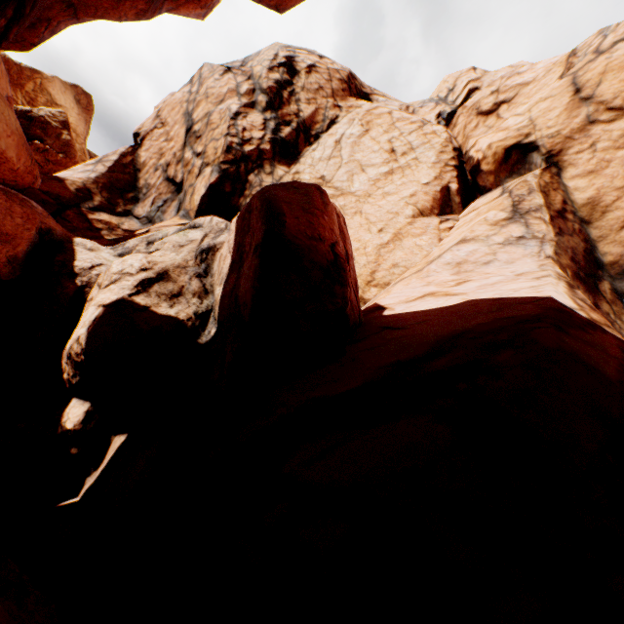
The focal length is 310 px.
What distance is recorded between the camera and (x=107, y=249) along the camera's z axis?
1163cm

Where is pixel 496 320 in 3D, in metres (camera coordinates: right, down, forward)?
(2.83, 0.13, 4.78)

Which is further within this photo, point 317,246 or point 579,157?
point 579,157

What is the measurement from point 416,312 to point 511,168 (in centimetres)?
1289

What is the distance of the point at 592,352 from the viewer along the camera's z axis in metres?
3.98

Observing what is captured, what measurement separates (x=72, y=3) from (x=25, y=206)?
25.0 feet

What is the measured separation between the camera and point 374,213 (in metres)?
15.5

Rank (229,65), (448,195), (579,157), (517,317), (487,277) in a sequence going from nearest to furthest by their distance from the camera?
(517,317)
(487,277)
(579,157)
(448,195)
(229,65)

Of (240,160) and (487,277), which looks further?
(240,160)

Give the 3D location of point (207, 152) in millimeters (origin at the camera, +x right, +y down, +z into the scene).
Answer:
(-6645, -10107, 19781)

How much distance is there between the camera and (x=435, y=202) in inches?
619

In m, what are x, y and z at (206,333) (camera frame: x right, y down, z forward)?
(-2.43, 0.50, 7.16)

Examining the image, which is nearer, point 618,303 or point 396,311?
point 396,311

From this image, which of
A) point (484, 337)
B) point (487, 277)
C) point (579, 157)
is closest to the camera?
point (484, 337)

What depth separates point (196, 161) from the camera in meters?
20.2

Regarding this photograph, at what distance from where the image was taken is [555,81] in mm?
15891

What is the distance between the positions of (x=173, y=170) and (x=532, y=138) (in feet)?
69.5

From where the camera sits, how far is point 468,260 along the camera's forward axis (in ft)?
33.1

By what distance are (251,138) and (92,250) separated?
40.5ft

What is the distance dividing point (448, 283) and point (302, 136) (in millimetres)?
17433

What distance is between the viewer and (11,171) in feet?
42.8

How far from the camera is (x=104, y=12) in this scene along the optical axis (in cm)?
482

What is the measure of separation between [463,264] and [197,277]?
8083mm
